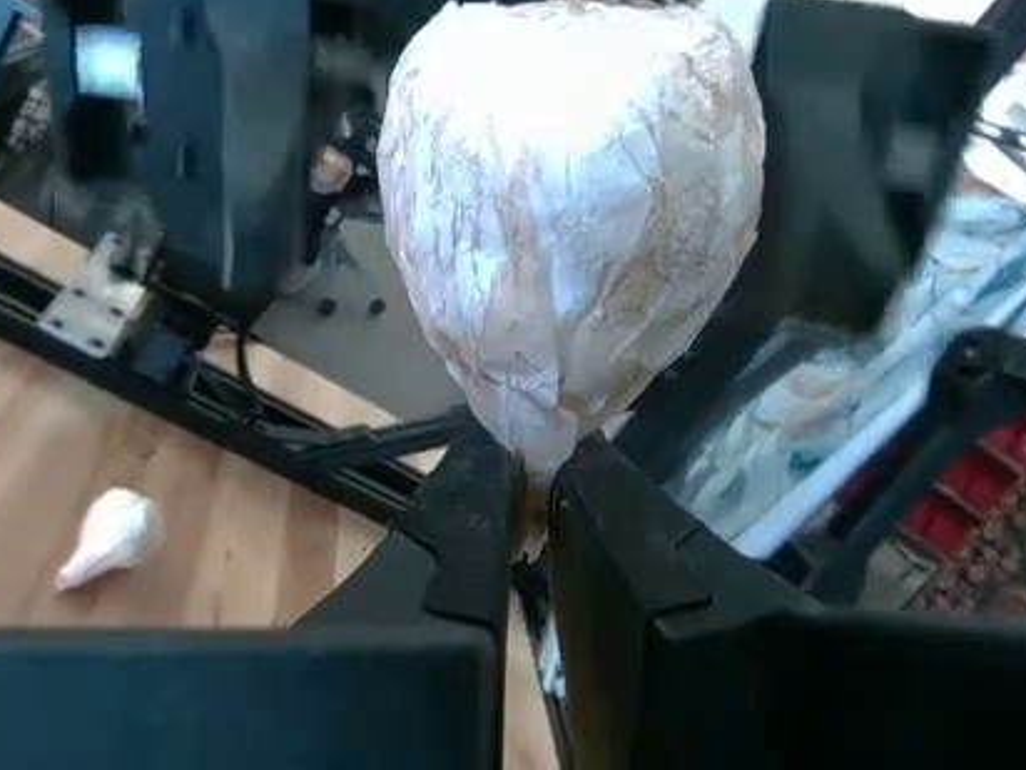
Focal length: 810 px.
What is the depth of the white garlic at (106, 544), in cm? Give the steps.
Real size: about 3.9 cm
Opposite edges: (92, 504), (115, 569)
Size in the image = sqrt((115 - 92)^2 + (569 - 504)^2) = 69 px
Distance from the camera = focal length * real size / size in the image = 810 * 3.9 / 69 = 45.8 cm
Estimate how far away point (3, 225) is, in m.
0.661
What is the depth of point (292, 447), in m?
0.628
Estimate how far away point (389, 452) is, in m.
0.636
